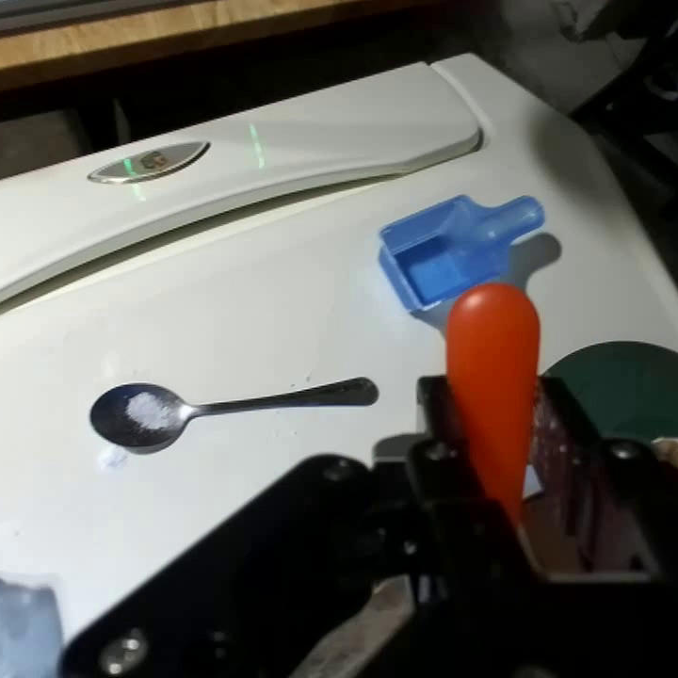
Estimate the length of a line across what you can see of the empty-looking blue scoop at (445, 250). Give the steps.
True span ≈ 11.8 cm
Endpoints: (387, 275), (542, 209)
Apparent span = √((542 − 387)² + (275 − 209)²) = 168 px
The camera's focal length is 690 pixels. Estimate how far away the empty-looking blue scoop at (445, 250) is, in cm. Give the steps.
Depth = focal length × true span / apparent span = 690 × 11.8 / 168 = 48.5 cm
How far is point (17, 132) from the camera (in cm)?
132.8
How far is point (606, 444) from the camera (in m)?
0.131
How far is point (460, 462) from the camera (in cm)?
12.6
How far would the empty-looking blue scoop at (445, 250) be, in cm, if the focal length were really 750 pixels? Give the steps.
Depth = focal length × true span / apparent span = 750 × 11.8 / 168 = 52.7 cm
